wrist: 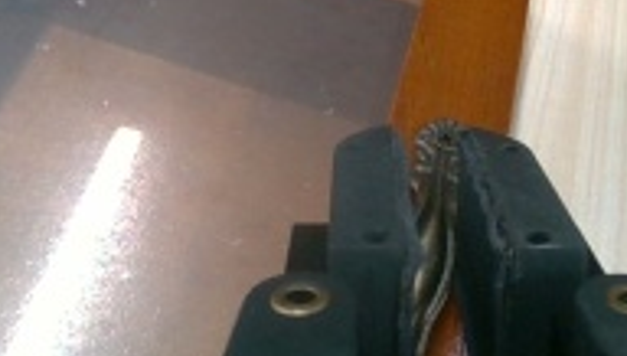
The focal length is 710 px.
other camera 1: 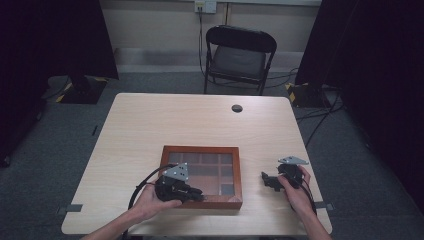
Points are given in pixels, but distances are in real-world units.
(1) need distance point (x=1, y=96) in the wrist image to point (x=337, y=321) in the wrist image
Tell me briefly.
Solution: Somewhere around 5.6 inches.
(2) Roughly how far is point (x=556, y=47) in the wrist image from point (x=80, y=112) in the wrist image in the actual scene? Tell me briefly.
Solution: Approximately 5.9 inches.
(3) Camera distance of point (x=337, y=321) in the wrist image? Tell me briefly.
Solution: About 2.7 inches.
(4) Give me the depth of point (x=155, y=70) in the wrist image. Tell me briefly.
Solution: About 7.5 inches from the camera.
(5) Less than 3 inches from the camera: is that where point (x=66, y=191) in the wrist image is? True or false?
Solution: False
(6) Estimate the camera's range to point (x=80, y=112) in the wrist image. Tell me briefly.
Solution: Looks like 7.2 inches.
